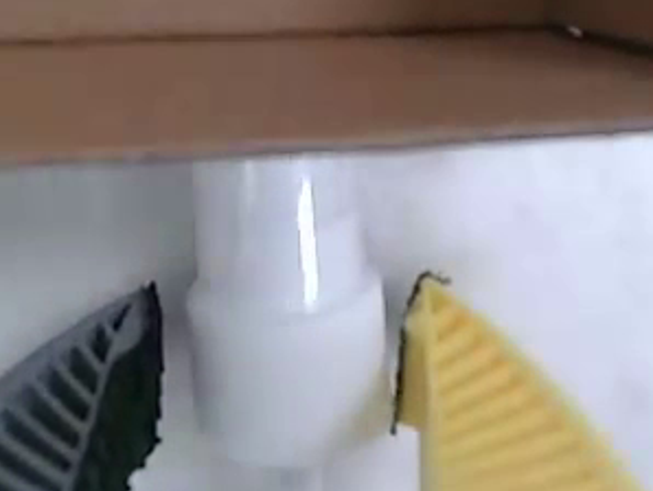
| distance camera to the cardboard box at 75,97 | 89 mm. |
| range to the surface at 485,183 | 137 mm. |
| distance between the surface at 99,443 and the cardboard box at 75,97 | 37 mm. |
| the surface at 279,428 camera distance | 113 mm. |
| the surface at 393,237 → the surface at 3,47 length | 57 mm. |
| the surface at 86,23 depth | 118 mm. |
